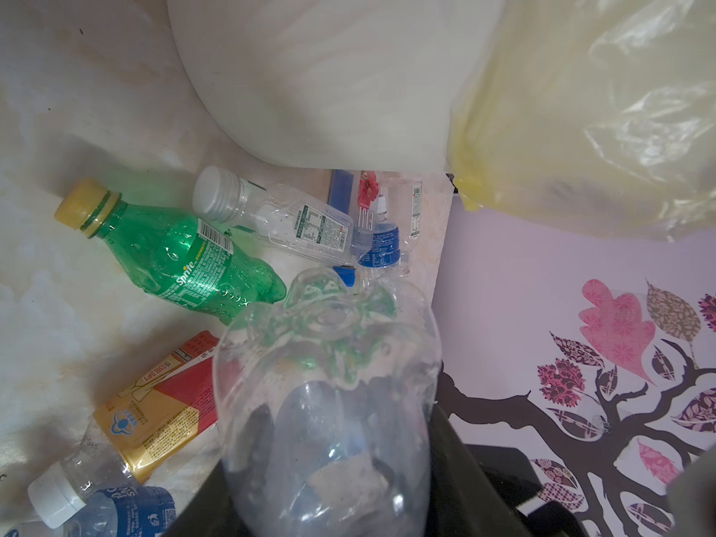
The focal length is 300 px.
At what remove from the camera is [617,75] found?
0.093m

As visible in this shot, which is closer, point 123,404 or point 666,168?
point 666,168

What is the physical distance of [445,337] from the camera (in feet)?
2.566

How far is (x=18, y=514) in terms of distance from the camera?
0.188 meters

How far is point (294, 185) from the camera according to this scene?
13.30 inches

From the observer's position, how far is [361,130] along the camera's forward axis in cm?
18.0

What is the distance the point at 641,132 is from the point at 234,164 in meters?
0.274

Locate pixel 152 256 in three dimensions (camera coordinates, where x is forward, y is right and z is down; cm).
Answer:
(18.7, -13.4, -0.8)

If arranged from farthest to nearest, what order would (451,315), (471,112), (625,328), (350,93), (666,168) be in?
(451,315)
(625,328)
(350,93)
(471,112)
(666,168)

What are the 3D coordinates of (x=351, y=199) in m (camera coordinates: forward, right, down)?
(0.360, -0.008, -0.079)

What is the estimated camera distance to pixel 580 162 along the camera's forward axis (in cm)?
11.5

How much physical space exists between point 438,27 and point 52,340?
0.277m

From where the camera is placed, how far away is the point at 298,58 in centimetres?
16.0

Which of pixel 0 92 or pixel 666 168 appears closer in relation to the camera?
pixel 666 168

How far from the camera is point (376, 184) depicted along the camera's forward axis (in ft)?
1.252

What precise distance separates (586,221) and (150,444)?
27.7 cm

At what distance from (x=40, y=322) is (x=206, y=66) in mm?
196
